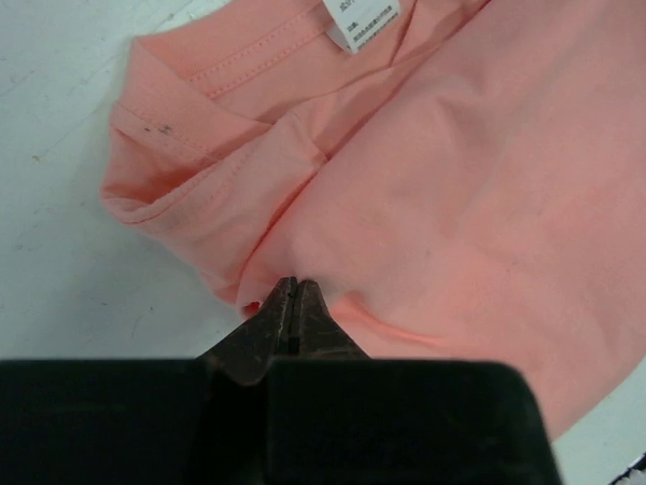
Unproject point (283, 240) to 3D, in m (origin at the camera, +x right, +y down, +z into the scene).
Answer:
(-0.014, -0.001, 0.150)

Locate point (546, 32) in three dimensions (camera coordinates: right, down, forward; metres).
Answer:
(0.088, -0.083, 0.167)

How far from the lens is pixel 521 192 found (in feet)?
0.626

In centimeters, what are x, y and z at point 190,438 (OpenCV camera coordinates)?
(-1.2, 1.7, 3.6)

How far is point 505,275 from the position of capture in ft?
0.653

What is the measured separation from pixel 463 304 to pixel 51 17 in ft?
0.651

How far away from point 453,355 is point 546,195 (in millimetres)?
86

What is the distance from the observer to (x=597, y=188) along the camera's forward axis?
0.200 m

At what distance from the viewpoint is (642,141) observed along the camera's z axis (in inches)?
7.88

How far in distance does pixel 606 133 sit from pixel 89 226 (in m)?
0.228

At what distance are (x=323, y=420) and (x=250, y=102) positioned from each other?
14.9cm

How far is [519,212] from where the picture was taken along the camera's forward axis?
19.4 cm

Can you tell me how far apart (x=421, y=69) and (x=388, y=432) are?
164mm

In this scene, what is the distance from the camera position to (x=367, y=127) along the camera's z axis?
0.162 metres

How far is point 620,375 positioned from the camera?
0.707 ft

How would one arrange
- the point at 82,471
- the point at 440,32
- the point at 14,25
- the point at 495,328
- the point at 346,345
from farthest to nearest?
1. the point at 495,328
2. the point at 440,32
3. the point at 14,25
4. the point at 346,345
5. the point at 82,471

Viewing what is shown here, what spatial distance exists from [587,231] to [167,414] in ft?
0.729

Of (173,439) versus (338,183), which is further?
(338,183)

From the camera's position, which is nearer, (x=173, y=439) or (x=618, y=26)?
(x=173, y=439)

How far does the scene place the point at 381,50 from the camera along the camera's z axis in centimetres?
17.3

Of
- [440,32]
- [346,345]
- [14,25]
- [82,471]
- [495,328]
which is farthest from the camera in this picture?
[495,328]

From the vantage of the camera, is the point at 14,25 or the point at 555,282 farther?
the point at 555,282

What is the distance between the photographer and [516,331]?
0.671ft
